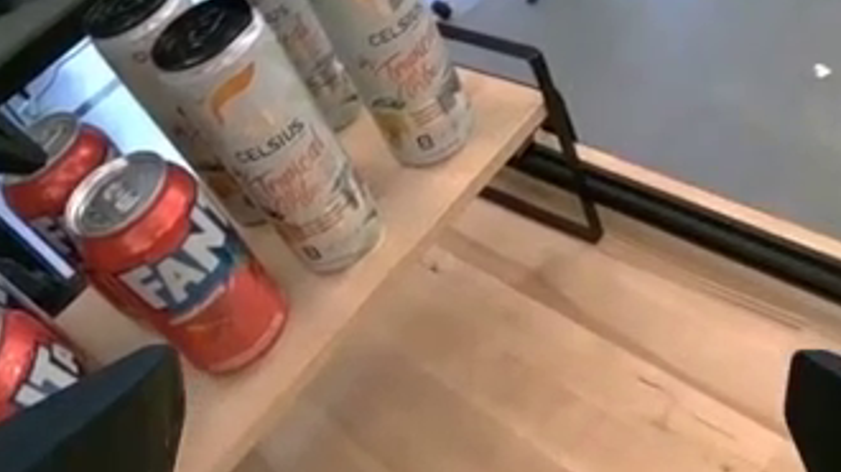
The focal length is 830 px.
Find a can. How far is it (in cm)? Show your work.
Location: (184, 264)
Edge pixels: (98, 170), (248, 364)
Apparent size = √((248 - 98)² + (364 - 170)²) = 245 px
True size ≈ 12.6 cm
Depth = focal length × true size / apparent size = 830 × 12.6 / 245 = 42.7 cm
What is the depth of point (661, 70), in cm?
198.9
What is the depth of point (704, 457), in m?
0.48
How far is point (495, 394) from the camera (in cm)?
56.3
